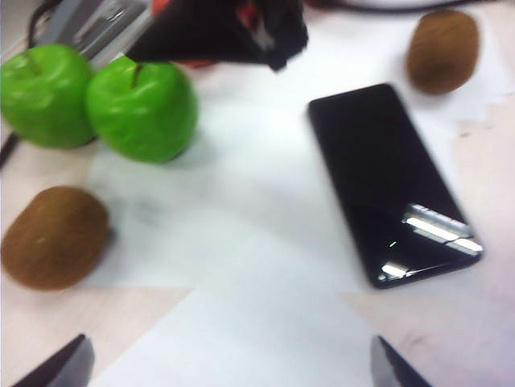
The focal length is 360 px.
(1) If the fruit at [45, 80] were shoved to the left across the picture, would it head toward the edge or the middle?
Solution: the edge
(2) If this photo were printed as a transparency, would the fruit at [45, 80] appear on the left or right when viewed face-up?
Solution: left
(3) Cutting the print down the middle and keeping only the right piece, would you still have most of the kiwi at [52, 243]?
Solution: no
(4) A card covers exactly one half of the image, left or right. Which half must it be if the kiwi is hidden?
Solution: left
